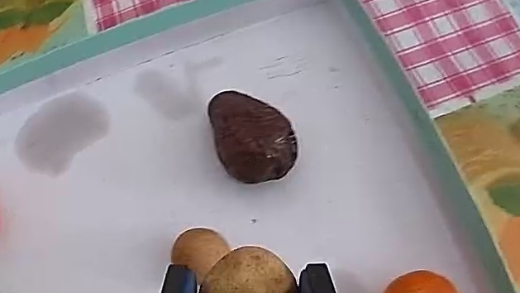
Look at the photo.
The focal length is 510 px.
Operator: Camera-to-small tan round fruit seen at x=250, y=291 range (metres)? A rough figure will do.
Robot: Maybe 0.11 m.
Operator: What gripper opening do I need for the dark fruit seen at x=255, y=138 (metres)? A rough figure will do.
Robot: I'd say 0.04 m.
Operator: how far away is the white tray seen at x=71, y=261 from the dark fruit seen at x=255, y=138
[metres] A rough figure will do.
Robot: Best guess: 0.11 m.
Operator: Depth to the white tray seen at x=71, y=261, please. [metres] A rough figure will do.
Robot: The camera is 0.24 m from the white tray seen at x=71, y=261.
